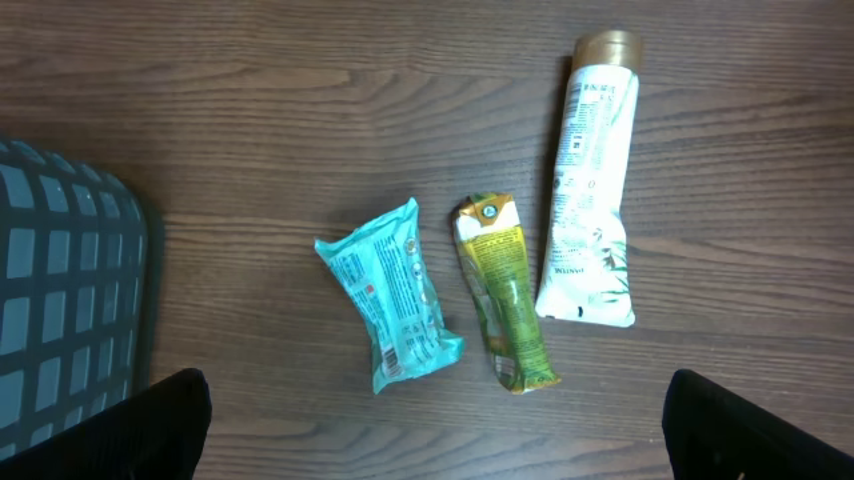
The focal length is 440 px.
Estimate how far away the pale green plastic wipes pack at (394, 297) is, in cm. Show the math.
Physical size: about 12.0 cm
Edge pixels: (365, 224), (426, 374)
Size in pixels = sqrt((426 - 365)^2 + (374 - 224)^2) = 162 px
Distance = focal length * physical size / size in pixels = 440 * 12.0 / 162 = 32.6 cm
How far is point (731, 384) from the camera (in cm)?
34.1
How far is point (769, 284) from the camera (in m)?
0.340
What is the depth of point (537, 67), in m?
0.345
